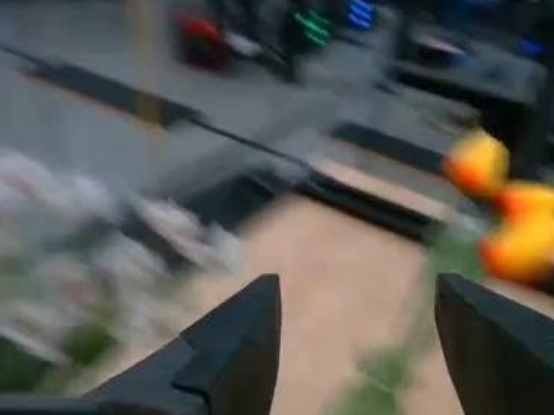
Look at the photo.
sensor-to-surface at (155,359) distance	68 mm
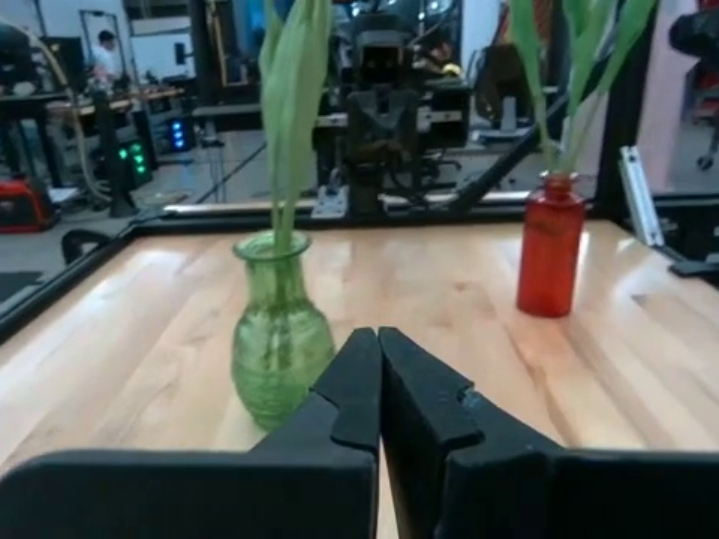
sensor-to-surface at (216,105) distance	1324 mm
